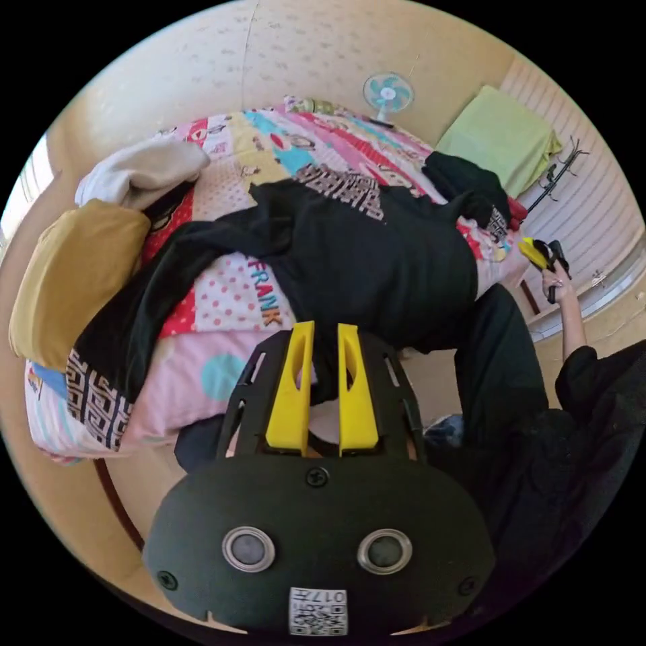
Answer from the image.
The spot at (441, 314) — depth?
The camera is 40.3 centimetres from the spot at (441, 314).
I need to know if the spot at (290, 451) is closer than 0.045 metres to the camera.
No
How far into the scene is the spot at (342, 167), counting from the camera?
The camera is 48.7 centimetres from the spot at (342, 167).
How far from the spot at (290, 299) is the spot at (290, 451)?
Around 24.2 centimetres, point to point.
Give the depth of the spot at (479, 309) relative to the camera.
50.3 centimetres or so.
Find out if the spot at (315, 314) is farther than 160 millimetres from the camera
Yes
